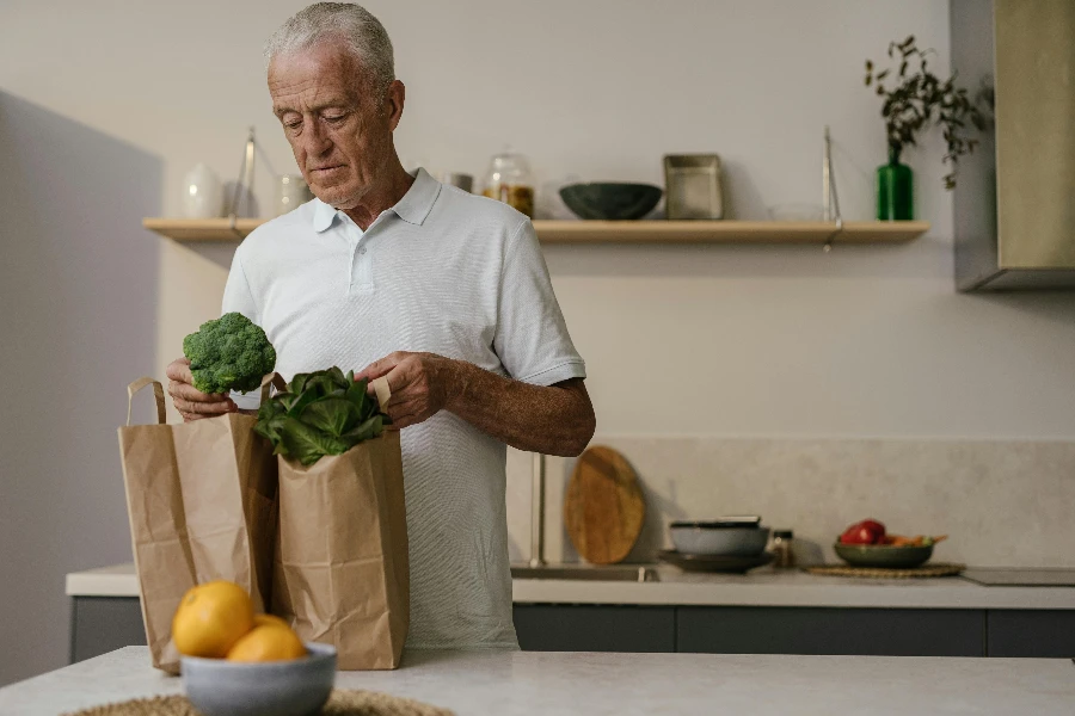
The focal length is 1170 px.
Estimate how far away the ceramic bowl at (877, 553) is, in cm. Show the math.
Endpoints: (834, 552), (932, 554)
Physical size ≈ 22.7 cm
Size in pixels = √((932 - 834)² + (554 - 552)²) = 98 px
Distance = focal length × physical size / size in pixels = 1170 × 22.7 / 98 = 271.0 cm
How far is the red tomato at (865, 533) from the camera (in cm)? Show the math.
Endpoints: (839, 535), (886, 535)
Physical size ≈ 11.4 cm
Size in pixels = 886 - 839 = 47 px
Distance = focal length × physical size / size in pixels = 1170 × 11.4 / 47 = 283.8 cm
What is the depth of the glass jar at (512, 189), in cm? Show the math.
Endpoints: (518, 154), (518, 211)
Physical size ≈ 15.0 cm
Size in pixels = 211 - 154 = 57 px
Distance = focal length × physical size / size in pixels = 1170 × 15.0 / 57 = 307.9 cm
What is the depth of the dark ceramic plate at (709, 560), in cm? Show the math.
Endpoints: (658, 558), (773, 560)
Physical size ≈ 26.1 cm
Size in pixels = √((773 - 658)² + (560 - 558)²) = 115 px
Distance = focal length × physical size / size in pixels = 1170 × 26.1 / 115 = 265.5 cm
